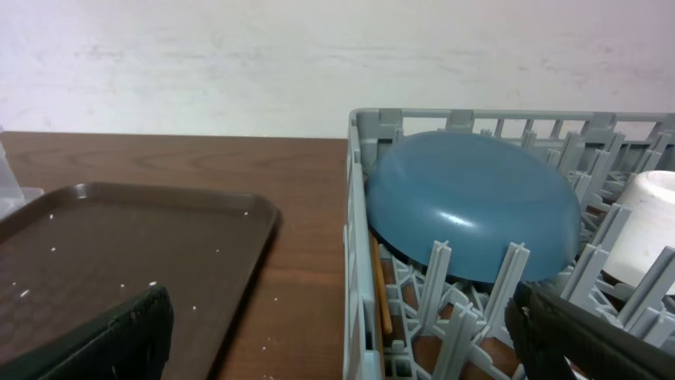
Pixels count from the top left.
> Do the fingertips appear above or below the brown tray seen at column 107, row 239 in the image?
Below.
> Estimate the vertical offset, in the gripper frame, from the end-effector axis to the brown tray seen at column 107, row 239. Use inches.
5.2 in down.
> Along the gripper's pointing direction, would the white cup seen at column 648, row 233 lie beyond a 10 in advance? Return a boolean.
False
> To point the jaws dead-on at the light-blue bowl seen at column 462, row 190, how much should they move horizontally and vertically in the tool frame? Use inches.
4.0 in to the right and 1.8 in down.
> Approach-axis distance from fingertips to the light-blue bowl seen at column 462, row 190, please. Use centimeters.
17.8 cm.
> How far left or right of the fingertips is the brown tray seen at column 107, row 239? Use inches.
9.8 in to the left.
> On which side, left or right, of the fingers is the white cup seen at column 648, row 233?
Right.
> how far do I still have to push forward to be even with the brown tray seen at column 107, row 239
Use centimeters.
23.9 cm.
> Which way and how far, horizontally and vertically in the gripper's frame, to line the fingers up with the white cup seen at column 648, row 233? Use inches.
9.8 in to the right and 2.9 in down.
